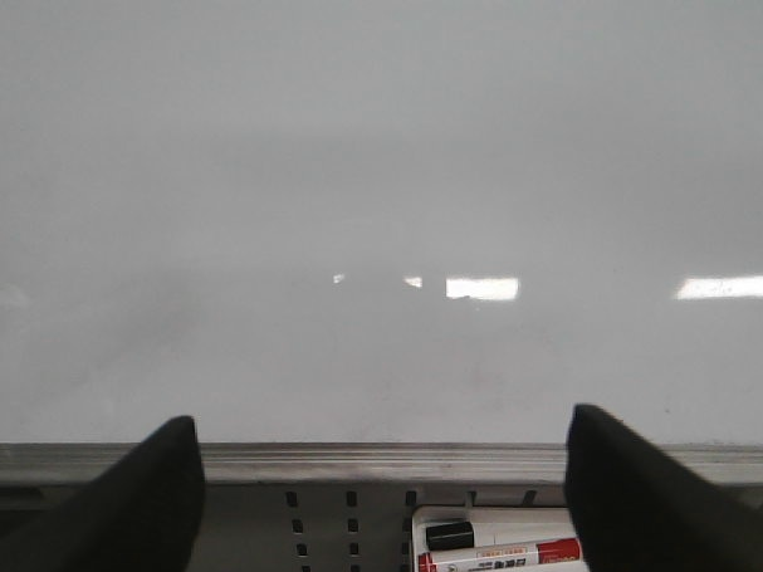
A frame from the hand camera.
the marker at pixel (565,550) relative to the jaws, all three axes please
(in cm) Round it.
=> 12cm right; 23cm down; 22cm forward
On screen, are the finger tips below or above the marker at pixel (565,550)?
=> above
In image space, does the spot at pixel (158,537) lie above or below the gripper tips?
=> below
